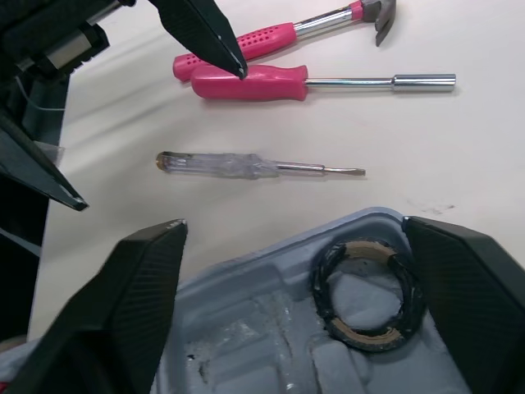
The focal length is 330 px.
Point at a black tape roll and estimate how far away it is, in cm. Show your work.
Position in the image: (383, 338)
Edges: (352, 240), (383, 350)
Size in the image = sqrt((383 - 352)**2 + (350 - 240)**2) = 114 px
Actual size ~ 4.3 cm
Distance = focal length * actual size / size in the image = 330 * 4.3 / 114 = 12.4 cm
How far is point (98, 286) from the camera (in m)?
0.062
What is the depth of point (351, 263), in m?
0.141
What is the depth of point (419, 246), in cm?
9.2
